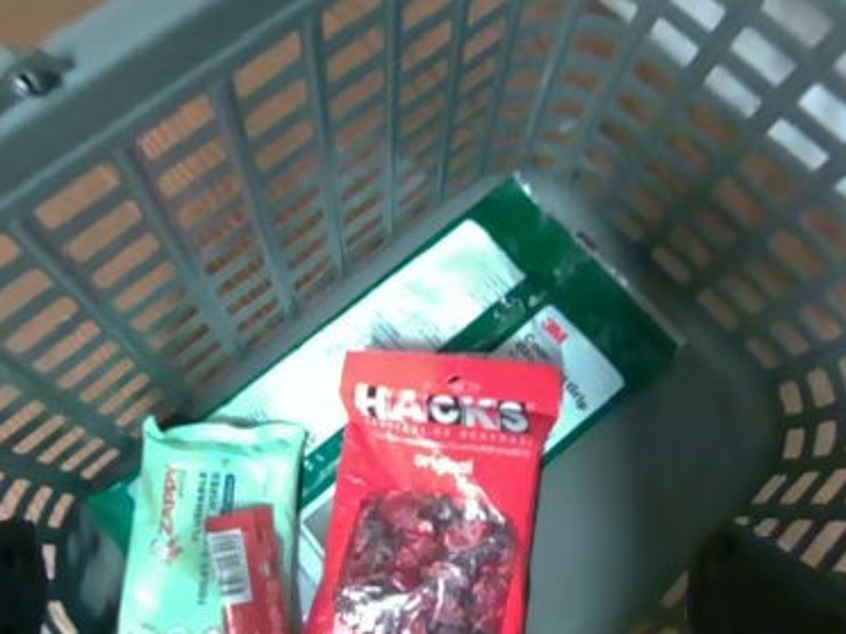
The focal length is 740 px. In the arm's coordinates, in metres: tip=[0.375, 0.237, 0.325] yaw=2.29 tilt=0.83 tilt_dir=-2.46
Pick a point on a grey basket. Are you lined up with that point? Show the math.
Grey basket: pixel (762, 71)
Spot straight below the gripper: (337, 580)
Gap right in the picture ~ 0.171 m
Gap up in the picture ~ 0.196 m
Picture right, in the arm's axes = (cos(yaw), sin(yaw)) = (cos(2.29), sin(2.29)) = (-0.659, 0.752)
Picture up, in the arm's axes = (-sin(yaw), cos(yaw)) = (-0.752, -0.659)
Move = gap right * picture right + gap up * picture up = 0.171 * (-0.659, 0.752) + 0.196 * (-0.752, -0.659) = (-0.260, -0.001) m
Target = tip + move = (0.375, 0.237) + (-0.260, -0.001) = (0.115, 0.236) m
Length of the move = sqrt((-0.260)**2 + (-0.001)**2) = 0.260 m
Lined up (within 0.02 m)? 0.260 >= 0.02, so no
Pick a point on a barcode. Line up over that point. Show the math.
Barcode: pixel (228, 546)
Spot straight below the gripper: (337, 580)
Gap right in the picture ~ -0.051 m
Gap up in the picture ~ 0.014 m
Picture right, in the arm's axes = (cos(yaw), sin(yaw)) = (cos(2.29), sin(2.29)) = (-0.659, 0.752)
Picture up, in the arm's axes = (-sin(yaw), cos(yaw)) = (-0.752, -0.659)
Move = gap right * picture right + gap up * picture up = -0.051 * (-0.659, 0.752) + 0.014 * (-0.752, -0.659) = (0.023, -0.048) m
Target = tip + move = (0.375, 0.237) + (0.023, -0.048) = (0.398, 0.189) m
Length of the move = sqrt(0.023**2 + (-0.048)**2) = 0.053 m
Lined up before the move (within 0.02 m)? 0.053 >= 0.02, so no
